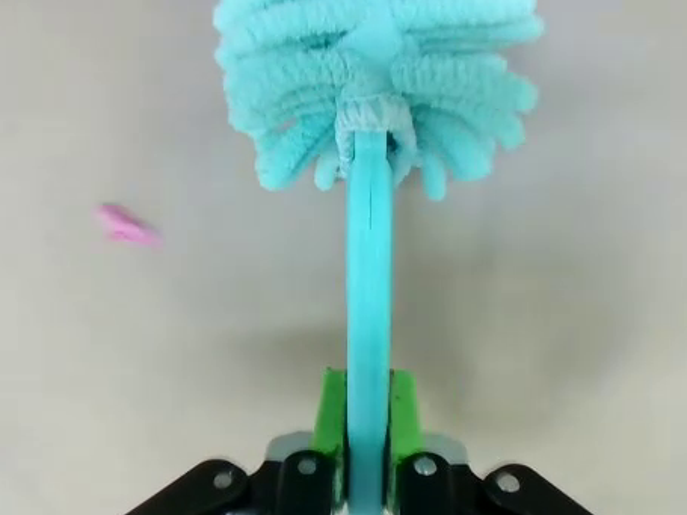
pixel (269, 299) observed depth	20 cm
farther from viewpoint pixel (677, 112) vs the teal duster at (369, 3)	pixel (677, 112)
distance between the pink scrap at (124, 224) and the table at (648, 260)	19 cm
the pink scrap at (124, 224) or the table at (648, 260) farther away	the pink scrap
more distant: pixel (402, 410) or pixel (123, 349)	pixel (123, 349)
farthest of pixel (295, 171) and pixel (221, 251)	pixel (221, 251)
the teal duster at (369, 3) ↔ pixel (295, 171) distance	4 cm
